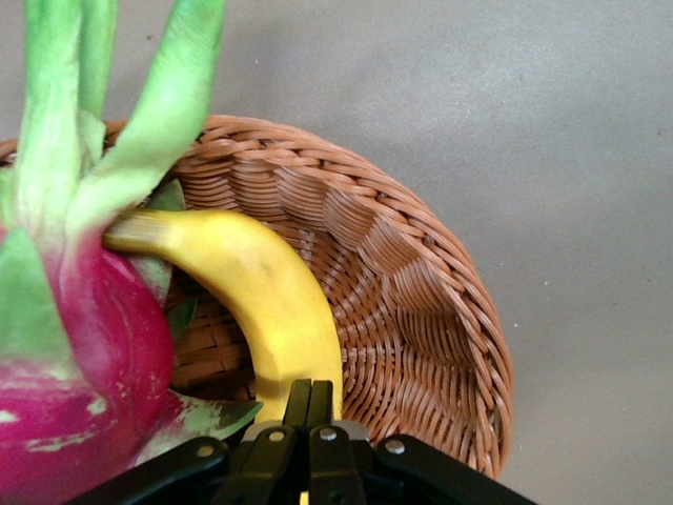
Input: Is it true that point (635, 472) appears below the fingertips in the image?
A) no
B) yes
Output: B) yes
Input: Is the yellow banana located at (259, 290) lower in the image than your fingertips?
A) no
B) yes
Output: A) no
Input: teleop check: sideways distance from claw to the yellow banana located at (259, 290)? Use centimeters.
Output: 1.7 cm to the left.
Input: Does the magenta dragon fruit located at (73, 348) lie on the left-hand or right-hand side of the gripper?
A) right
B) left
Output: B) left
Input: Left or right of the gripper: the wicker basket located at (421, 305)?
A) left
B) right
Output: B) right
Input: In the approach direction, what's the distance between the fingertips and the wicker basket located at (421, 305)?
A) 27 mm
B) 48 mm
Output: A) 27 mm
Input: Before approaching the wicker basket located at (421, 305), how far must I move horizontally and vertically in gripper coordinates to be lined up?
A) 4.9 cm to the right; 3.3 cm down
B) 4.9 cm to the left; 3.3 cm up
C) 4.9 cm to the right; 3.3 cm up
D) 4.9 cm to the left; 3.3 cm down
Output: C) 4.9 cm to the right; 3.3 cm up
